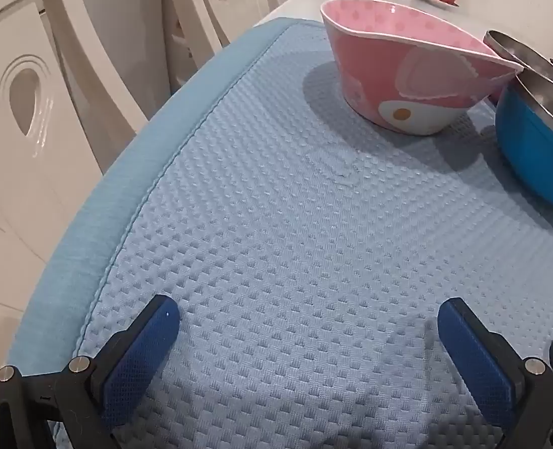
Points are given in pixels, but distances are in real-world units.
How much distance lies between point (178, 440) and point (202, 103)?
0.20 m

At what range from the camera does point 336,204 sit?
16.2 cm

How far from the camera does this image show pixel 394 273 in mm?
139

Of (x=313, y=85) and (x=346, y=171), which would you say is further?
(x=313, y=85)

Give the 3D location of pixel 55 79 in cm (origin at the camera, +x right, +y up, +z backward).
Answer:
(-19.5, 11.9, -19.5)

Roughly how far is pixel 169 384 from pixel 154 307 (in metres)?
0.03

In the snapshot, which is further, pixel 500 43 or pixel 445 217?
pixel 500 43

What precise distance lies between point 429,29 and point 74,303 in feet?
1.01

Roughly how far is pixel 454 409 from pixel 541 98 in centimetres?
24.7

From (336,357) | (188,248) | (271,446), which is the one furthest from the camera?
(188,248)

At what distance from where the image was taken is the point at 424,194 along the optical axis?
0.557 ft

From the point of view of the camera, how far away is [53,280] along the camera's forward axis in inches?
4.82

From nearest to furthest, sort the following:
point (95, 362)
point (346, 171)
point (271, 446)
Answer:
1. point (95, 362)
2. point (271, 446)
3. point (346, 171)

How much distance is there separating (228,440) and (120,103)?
0.29m

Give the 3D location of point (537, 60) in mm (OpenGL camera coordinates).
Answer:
(299, 190, -225)

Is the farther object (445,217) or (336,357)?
(445,217)

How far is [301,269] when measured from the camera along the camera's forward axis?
13.9 centimetres

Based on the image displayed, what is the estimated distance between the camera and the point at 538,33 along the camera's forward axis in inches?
22.51

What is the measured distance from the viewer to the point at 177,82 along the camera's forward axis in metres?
1.07

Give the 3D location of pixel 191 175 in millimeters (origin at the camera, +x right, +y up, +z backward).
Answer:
(-48, 27, -167)

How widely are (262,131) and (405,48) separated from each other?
101 millimetres

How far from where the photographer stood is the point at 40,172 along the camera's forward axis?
19.7 centimetres

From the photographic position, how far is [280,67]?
24.6cm
